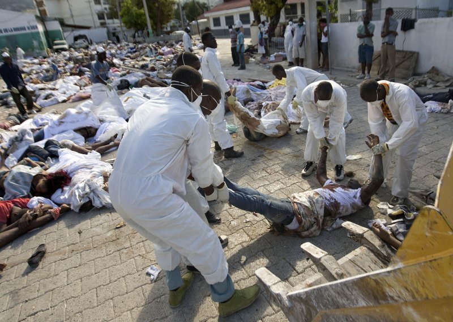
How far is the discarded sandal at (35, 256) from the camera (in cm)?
333.8
